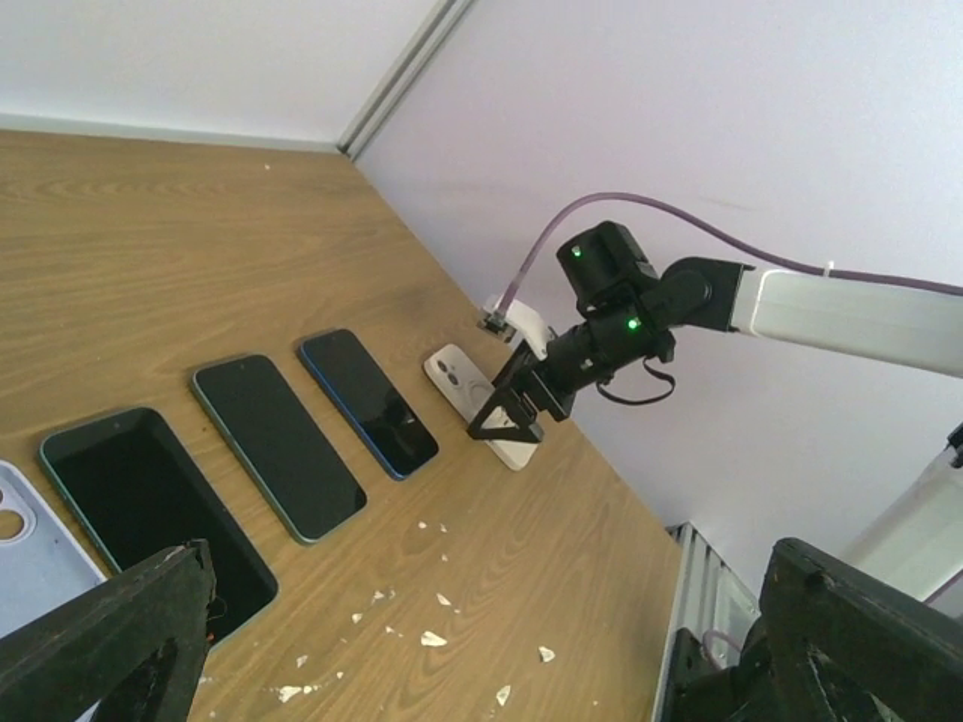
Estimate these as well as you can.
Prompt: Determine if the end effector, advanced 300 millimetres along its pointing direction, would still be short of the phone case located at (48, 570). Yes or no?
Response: No.

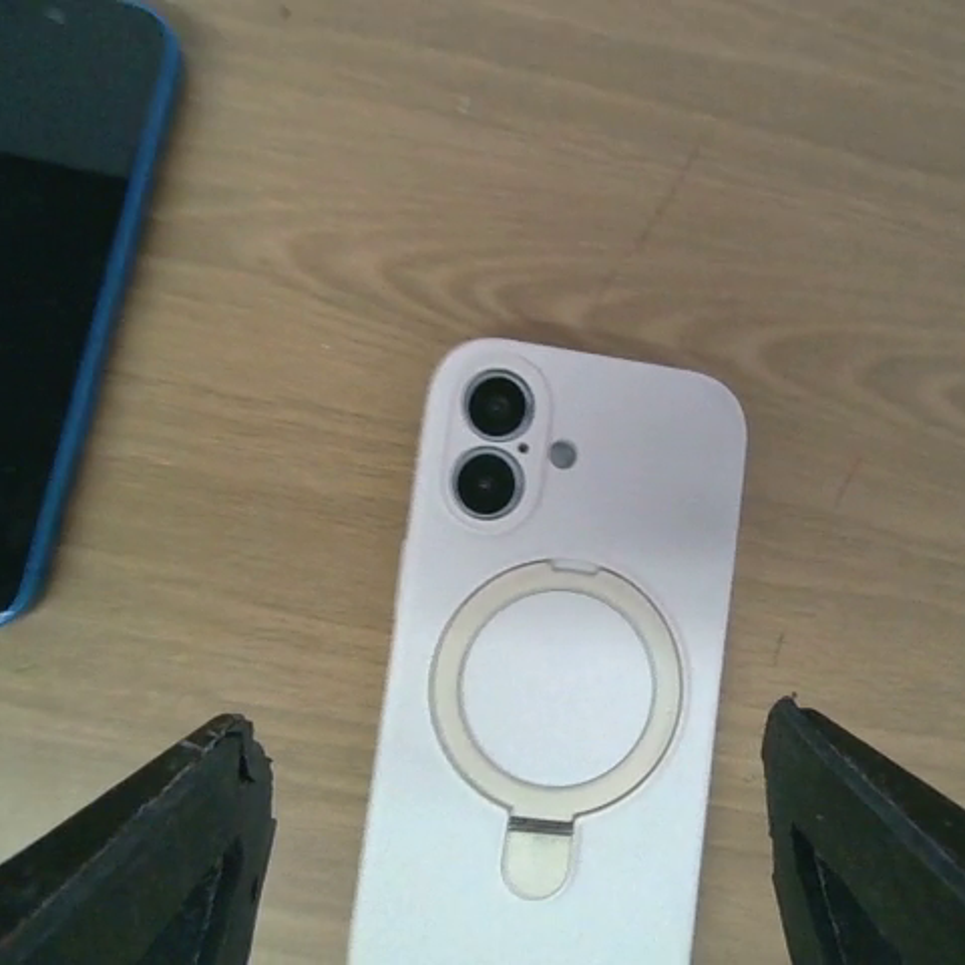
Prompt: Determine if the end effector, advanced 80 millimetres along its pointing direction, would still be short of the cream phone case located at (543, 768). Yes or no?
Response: No.

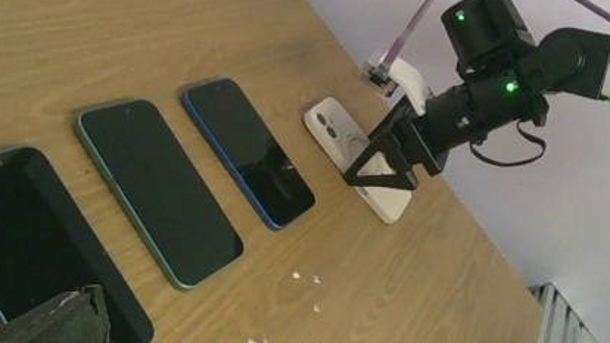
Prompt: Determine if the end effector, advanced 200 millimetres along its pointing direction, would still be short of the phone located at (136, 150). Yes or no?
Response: Yes.

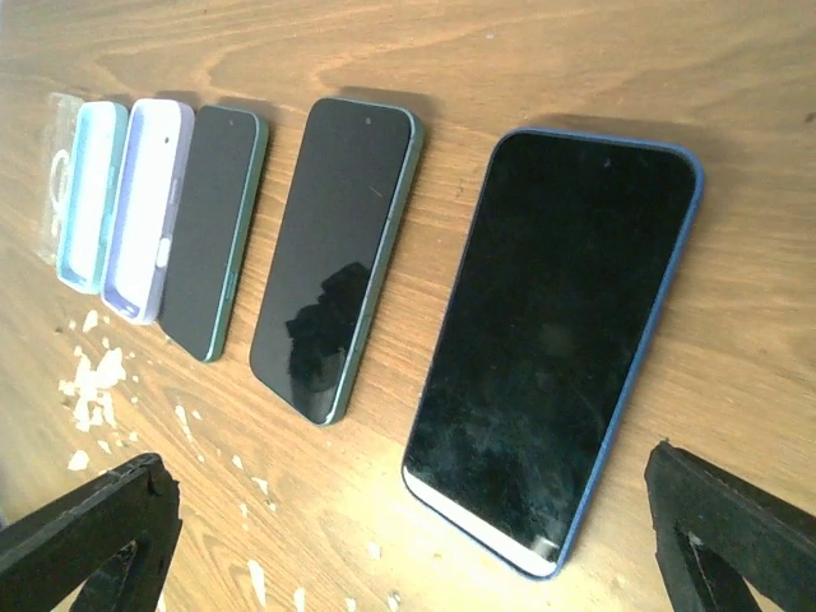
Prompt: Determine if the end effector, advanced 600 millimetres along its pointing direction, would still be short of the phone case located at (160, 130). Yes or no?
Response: No.

